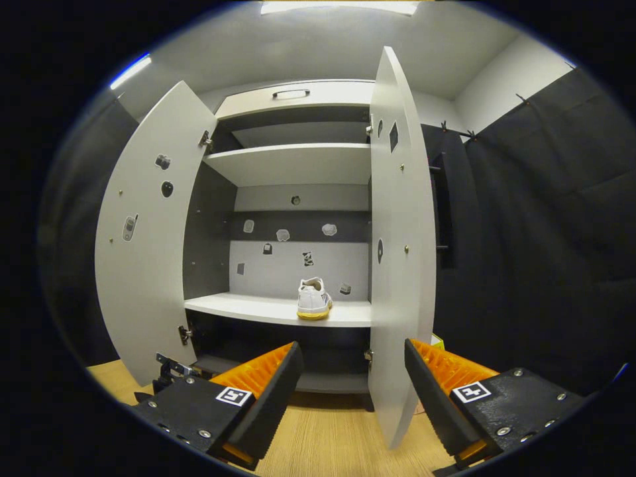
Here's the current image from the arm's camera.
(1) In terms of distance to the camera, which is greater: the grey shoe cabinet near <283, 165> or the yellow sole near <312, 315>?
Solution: the grey shoe cabinet
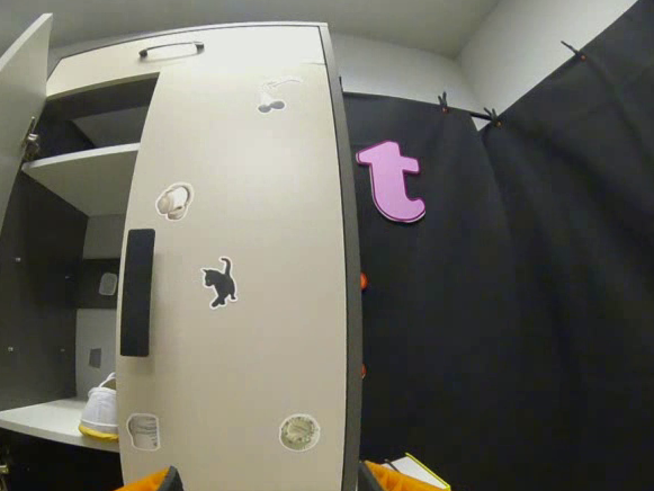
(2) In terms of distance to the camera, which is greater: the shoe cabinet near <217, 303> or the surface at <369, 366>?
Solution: the surface at <369, 366>
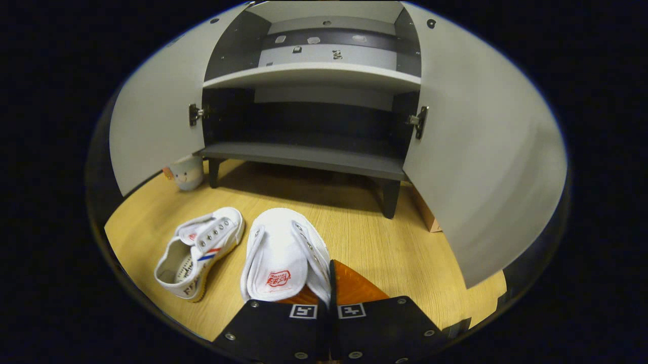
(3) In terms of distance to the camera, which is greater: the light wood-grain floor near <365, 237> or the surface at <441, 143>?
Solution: the light wood-grain floor near <365, 237>
